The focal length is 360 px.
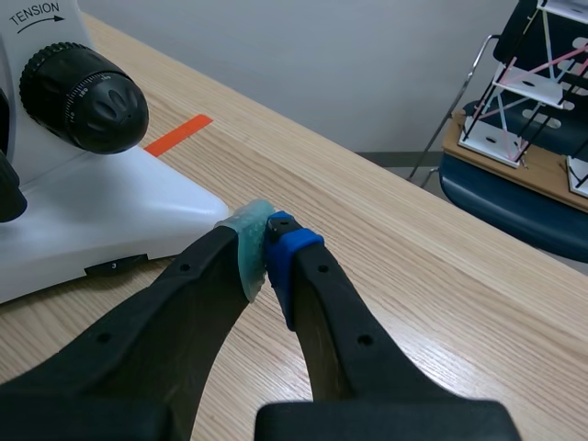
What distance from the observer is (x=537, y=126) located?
106.3 cm

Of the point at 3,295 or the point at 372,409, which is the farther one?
the point at 3,295

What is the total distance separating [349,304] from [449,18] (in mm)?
1223

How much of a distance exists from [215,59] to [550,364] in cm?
104.3

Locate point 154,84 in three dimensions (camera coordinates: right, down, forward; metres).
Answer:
(-0.184, -0.169, 0.451)

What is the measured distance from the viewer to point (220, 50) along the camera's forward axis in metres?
1.011

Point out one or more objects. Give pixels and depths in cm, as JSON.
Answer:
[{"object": "blue chair seat", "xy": [514, 197], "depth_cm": 98.0}]

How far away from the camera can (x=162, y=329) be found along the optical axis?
7.3 centimetres

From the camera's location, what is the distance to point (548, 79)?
3.144 feet

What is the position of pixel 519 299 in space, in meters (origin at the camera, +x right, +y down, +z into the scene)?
(0.198, 0.073, 0.321)

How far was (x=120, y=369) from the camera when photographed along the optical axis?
6.0 centimetres

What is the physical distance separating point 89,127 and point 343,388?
0.650 ft

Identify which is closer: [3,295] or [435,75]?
[3,295]

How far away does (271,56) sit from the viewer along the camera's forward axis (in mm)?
1080

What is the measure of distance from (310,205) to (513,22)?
2.853ft

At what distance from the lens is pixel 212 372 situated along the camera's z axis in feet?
0.812

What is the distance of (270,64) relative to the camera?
1101 mm

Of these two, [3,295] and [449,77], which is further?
[449,77]
